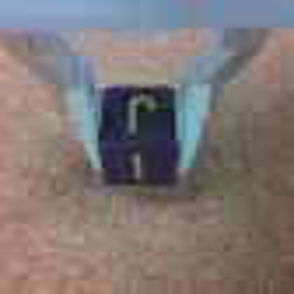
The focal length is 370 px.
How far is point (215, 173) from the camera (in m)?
0.214
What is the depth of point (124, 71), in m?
0.265
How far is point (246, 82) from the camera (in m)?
0.248
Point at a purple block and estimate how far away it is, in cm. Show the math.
Location: (145, 152)
Edges: (138, 89), (138, 183)
Size in pixels = 183 - 89 = 94 px
Real size ~ 4.6 cm
Distance from the camera = focal length * real size / size in pixels = 370 * 4.6 / 94 = 18.1 cm
